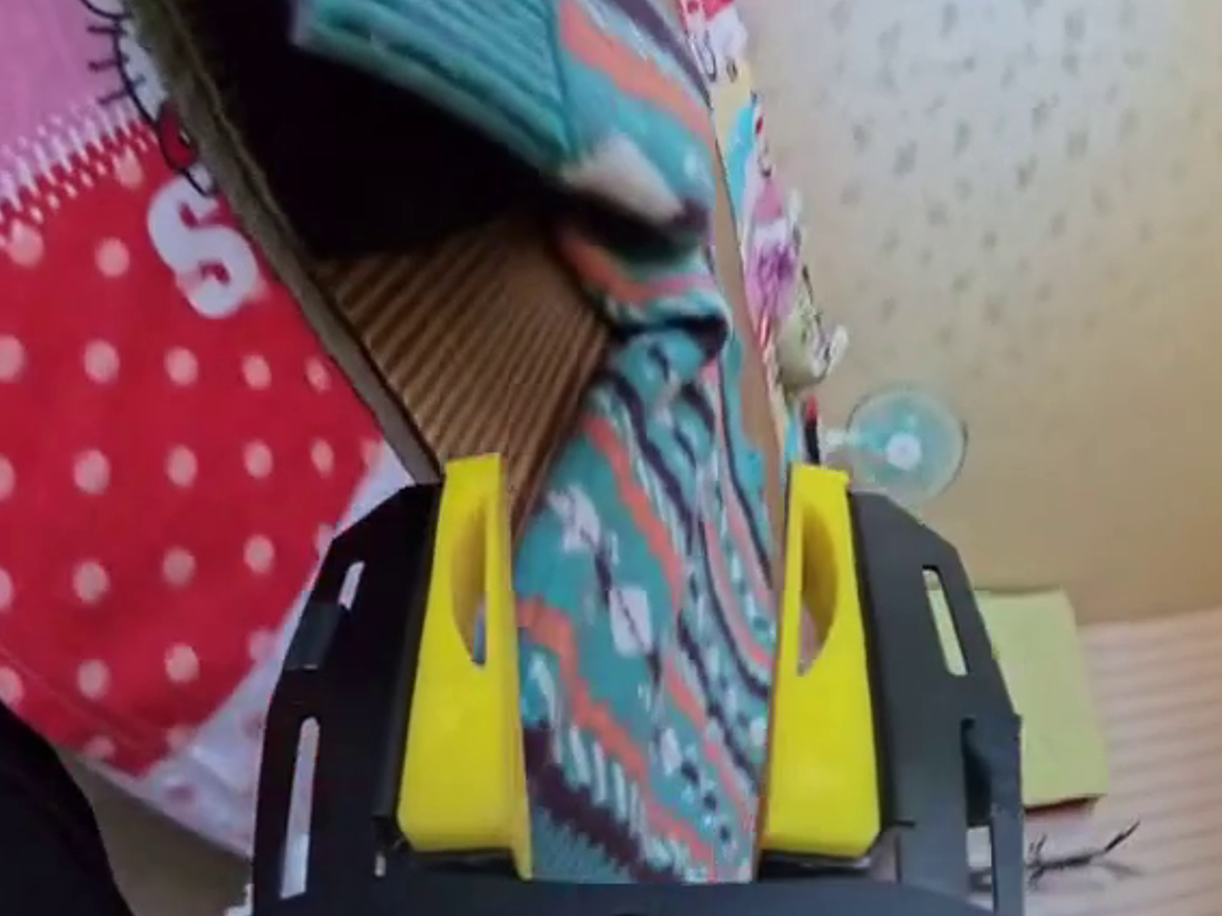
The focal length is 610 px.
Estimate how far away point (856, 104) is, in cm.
129.6
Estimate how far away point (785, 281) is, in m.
1.185
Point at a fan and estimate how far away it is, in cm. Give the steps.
Position in the image: (901, 442)
Edge pixels: (859, 405), (943, 489)
Size in the image = sqrt((943 - 859)^2 + (489 - 405)^2) = 119 px
Real size ≈ 34.4 cm
Depth = focal length * real size / size in the image = 610 * 34.4 / 119 = 176.3 cm
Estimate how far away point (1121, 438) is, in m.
1.742
